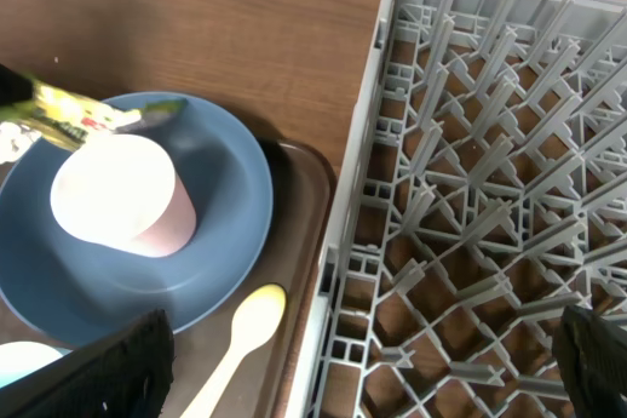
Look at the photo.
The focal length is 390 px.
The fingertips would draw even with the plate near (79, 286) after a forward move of 174 mm.
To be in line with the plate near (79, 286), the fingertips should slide 218 mm to the left.
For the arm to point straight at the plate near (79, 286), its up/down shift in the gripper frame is 118 mm down.
